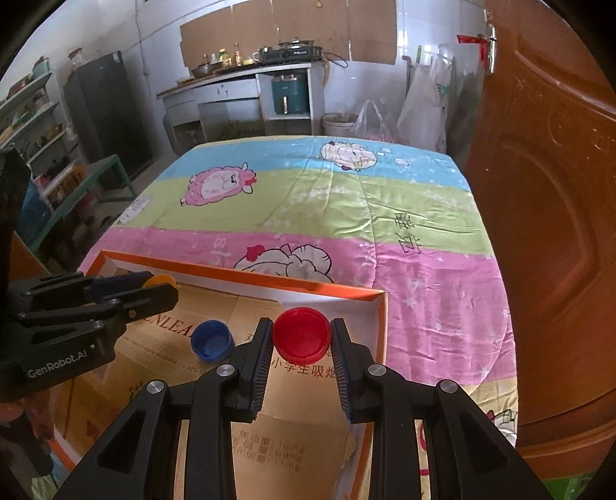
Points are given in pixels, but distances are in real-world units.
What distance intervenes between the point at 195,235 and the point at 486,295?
0.306m

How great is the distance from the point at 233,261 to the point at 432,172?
305 mm

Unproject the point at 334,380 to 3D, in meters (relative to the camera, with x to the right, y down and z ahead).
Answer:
(0.020, 0.075, 0.139)

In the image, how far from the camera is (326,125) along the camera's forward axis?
1.412 meters

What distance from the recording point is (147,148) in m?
2.031

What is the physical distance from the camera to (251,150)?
0.383 m

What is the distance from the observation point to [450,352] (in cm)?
14.5

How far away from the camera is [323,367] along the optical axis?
0.478ft

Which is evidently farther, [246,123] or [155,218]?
[246,123]

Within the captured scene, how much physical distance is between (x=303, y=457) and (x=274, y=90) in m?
1.689

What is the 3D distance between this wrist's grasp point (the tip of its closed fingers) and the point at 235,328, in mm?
68

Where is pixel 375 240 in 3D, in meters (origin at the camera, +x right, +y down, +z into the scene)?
(0.070, -0.022, 0.222)

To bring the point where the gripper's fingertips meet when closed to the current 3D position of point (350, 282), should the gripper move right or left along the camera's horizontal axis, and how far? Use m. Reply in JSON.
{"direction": "right", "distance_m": 0.037}

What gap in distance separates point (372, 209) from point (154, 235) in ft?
0.875

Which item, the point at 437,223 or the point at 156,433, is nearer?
the point at 156,433

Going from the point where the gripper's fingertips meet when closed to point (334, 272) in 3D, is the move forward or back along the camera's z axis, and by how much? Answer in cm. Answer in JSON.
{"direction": "forward", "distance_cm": 7.2}

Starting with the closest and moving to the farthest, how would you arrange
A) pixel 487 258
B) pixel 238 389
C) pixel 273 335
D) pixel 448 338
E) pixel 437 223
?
1. pixel 238 389
2. pixel 273 335
3. pixel 448 338
4. pixel 487 258
5. pixel 437 223

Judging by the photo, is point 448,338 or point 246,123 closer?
point 448,338

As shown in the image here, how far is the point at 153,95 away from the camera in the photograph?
5.405 feet

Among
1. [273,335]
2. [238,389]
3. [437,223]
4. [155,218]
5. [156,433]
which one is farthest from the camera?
[155,218]

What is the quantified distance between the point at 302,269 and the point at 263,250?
0.043 meters

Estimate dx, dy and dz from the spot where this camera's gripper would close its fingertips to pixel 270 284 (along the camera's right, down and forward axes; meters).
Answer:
(-0.024, -0.021, 0.038)

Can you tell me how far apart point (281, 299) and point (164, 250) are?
16.0 cm

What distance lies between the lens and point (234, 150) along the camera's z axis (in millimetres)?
396

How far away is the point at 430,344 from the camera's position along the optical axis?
0.152 meters

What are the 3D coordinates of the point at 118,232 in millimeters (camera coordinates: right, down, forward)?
(-278, -46, 275)

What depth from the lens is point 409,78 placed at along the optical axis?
118.7cm
